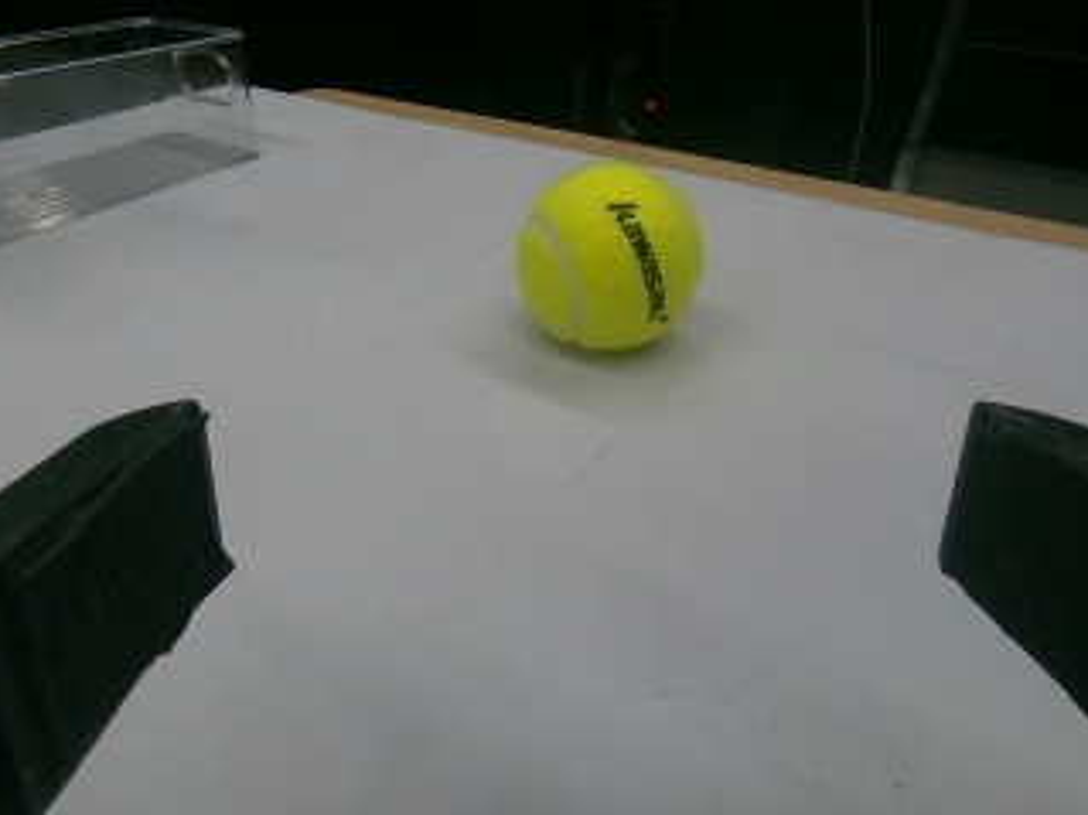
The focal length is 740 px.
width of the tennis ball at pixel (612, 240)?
2.5 inches.
